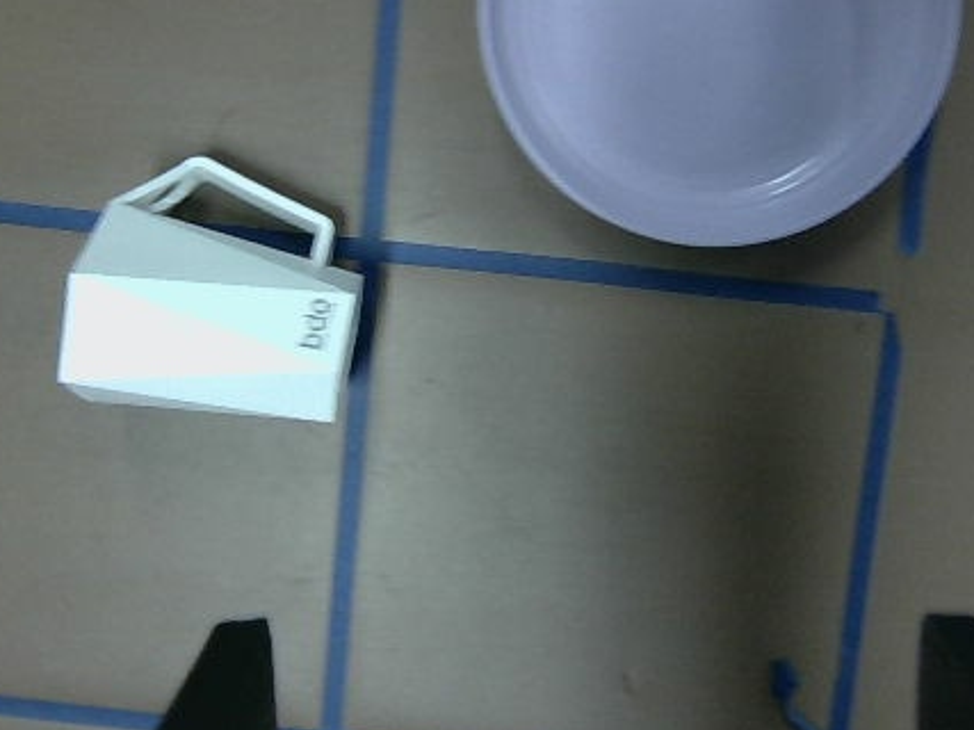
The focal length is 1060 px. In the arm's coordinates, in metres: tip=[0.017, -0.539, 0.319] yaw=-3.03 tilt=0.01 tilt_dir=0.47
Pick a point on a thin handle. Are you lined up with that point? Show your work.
Thin handle: pixel (197, 172)
Going straight down, the gripper lands at: (554, 298)
Offset right in the picture ~ -0.157 m
Offset up in the picture ~ 0.059 m
Picture right, in the arm's axes = (cos(yaw), sin(yaw)) = (cos(-3.03), sin(-3.03)) = (-0.994, -0.111)
Picture up, in the arm's axes = (-sin(yaw), cos(yaw)) = (0.111, -0.994)
Move = offset right * picture right + offset up * picture up = -0.157 * (-0.994, -0.111) + 0.059 * (0.111, -0.994) = (0.163, -0.041) m
Goal = tip + move = (0.017, -0.539) + (0.163, -0.041) = (0.180, -0.580) m
Distance to move = sqrt(0.163**2 + (-0.041)**2) = 0.168 m
Lined up (within 0.02 m)? 0.168 >= 0.02, so no
